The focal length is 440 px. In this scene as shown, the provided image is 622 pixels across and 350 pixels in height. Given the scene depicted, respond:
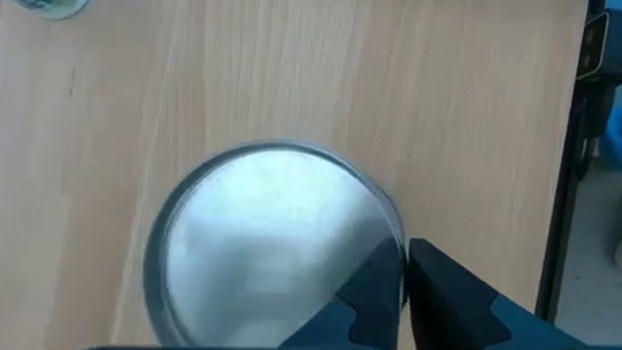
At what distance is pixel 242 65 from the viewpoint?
8.62 inches

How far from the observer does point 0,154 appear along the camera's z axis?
1.321 feet

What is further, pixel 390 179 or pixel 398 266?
pixel 390 179

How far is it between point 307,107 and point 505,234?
11.1 cm

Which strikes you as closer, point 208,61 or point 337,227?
point 337,227

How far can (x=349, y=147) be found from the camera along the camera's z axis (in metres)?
0.210

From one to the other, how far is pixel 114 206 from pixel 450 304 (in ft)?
1.208

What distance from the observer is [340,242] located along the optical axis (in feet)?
0.378

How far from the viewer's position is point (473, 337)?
5.9 centimetres

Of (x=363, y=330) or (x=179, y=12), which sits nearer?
(x=363, y=330)

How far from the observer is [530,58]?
0.198 metres

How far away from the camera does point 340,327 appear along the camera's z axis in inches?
2.45

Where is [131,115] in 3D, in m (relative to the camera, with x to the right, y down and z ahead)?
(-0.150, -0.050, 0.387)

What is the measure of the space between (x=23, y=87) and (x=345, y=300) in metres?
0.427

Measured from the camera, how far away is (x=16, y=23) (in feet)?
1.332

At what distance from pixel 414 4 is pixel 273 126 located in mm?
90

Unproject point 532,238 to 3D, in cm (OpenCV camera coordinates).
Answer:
(10.3, 3.0, 19.4)

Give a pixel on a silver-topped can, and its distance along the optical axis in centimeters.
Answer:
(258, 253), 12.0 centimeters
